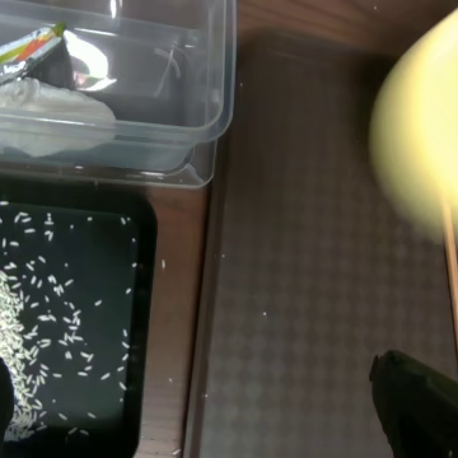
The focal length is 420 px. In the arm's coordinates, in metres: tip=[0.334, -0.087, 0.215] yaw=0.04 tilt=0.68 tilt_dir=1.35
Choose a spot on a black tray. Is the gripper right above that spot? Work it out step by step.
Black tray: at (102, 243)
Where the gripper would land: (126, 330)
Gap right in the picture: about -0.020 m
Gap up in the picture: about 0.065 m
Picture right, in the arm's axes = (cos(yaw), sin(yaw)) = (cos(0.04), sin(0.04)) = (0.999, 0.040)
Picture up, in the arm's axes = (-sin(yaw), cos(yaw)) = (-0.040, 0.999)
Move = gap right * picture right + gap up * picture up = -0.020 * (0.999, 0.040) + 0.065 * (-0.040, 0.999) = (-0.023, 0.064) m
Target = tip + move = (0.334, -0.087) + (-0.023, 0.064) = (0.311, -0.023) m
Length of the move = sqrt((-0.023)^2 + 0.064^2) = 0.068 m
Lined up (within 0.02 m)? 0.068 >= 0.02, so no
